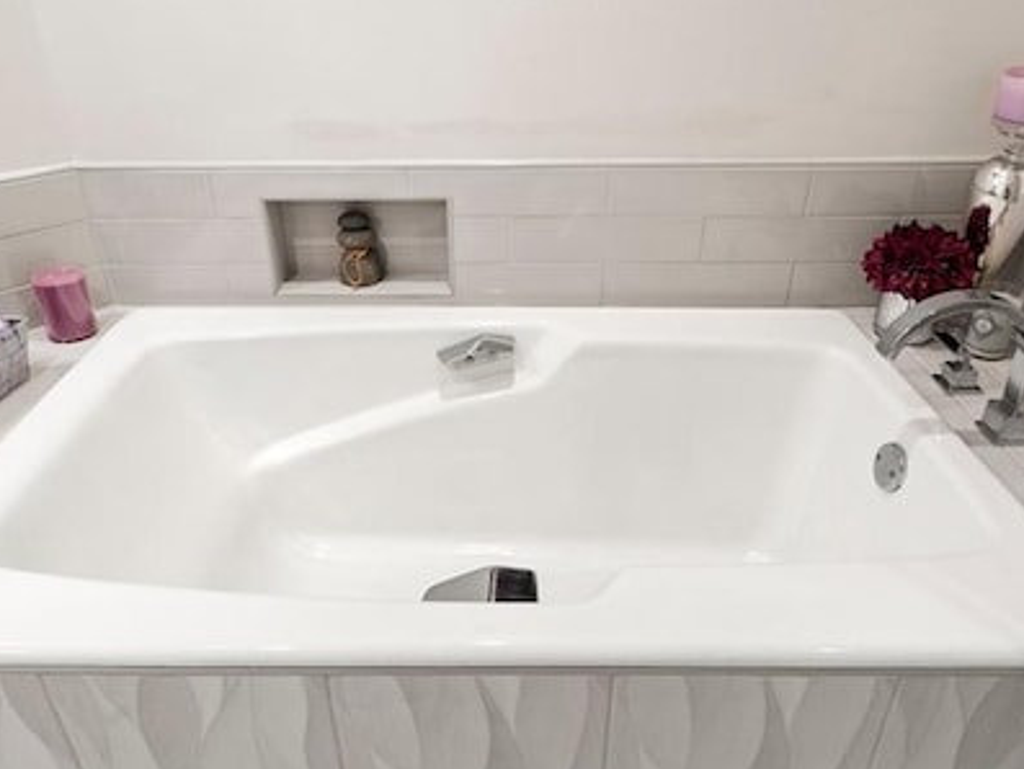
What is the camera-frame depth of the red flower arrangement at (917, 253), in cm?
122.1
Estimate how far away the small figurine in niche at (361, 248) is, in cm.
143.5
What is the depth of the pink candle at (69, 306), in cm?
129.6
